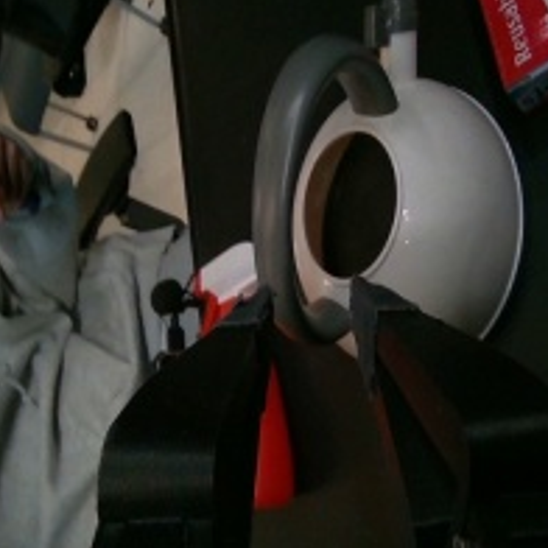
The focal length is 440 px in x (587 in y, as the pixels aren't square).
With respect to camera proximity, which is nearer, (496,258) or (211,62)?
(496,258)

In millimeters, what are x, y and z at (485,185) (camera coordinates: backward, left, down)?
(-191, -94, -29)

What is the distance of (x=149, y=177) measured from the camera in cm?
168.3

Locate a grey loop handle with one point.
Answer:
(275, 174)

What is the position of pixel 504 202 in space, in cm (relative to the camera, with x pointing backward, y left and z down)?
(-19.5, -10.5, -2.4)

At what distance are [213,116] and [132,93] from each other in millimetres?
1656

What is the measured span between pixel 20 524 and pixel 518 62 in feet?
1.817

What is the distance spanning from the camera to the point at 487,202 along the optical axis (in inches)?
7.53

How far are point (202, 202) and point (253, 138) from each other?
0.228 feet

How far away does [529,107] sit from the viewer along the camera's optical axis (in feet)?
0.651

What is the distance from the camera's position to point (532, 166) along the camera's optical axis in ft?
0.664

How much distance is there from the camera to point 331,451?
0.888 ft

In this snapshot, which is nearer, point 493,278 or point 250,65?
point 493,278

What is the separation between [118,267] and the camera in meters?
0.596

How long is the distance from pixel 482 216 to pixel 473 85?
70 millimetres

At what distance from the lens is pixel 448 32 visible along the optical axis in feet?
0.789

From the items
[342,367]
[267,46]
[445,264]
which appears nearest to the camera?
[445,264]

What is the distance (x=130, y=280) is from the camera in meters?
0.588
